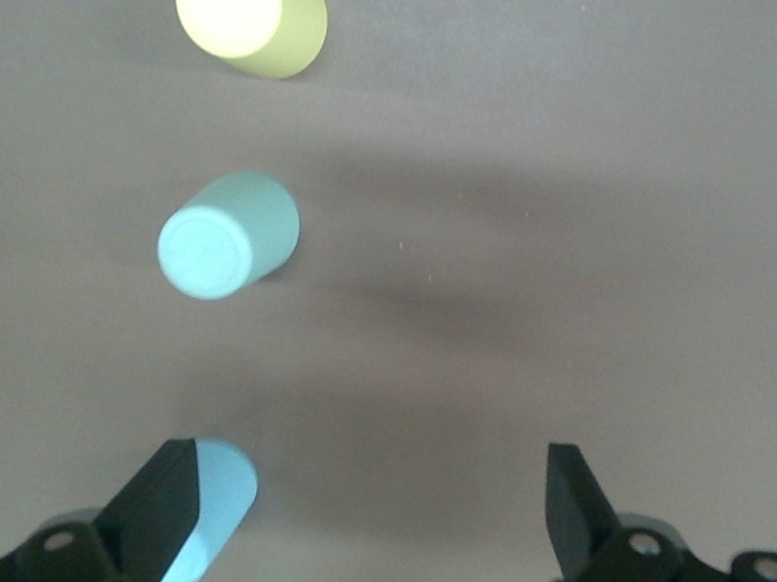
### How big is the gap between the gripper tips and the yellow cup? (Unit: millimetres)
~245 millimeters

